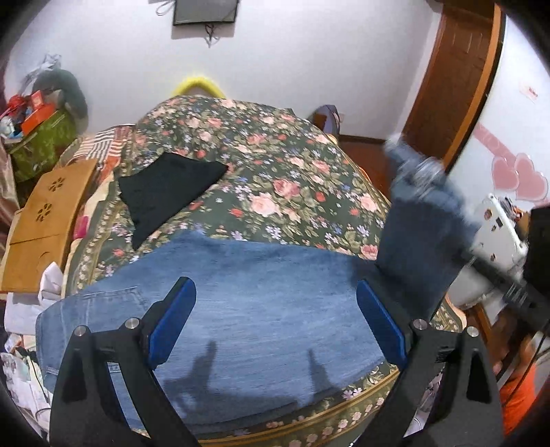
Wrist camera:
**Question:** I'm trying to figure out if the black folded garment or point (221, 64) is closer to the camera. Which? Not visible? Then just say None.
**Answer:** Pretty sure it's the black folded garment.

**Question:** Point to a floral cover, then give the depth in centimetres. Not visible? Then just say None.
**Answer:** (275, 165), 49.6 centimeters

**Question:** nearer the camera? point (120, 184) or point (115, 297)
**Answer:** It looks like point (115, 297) is nearer.

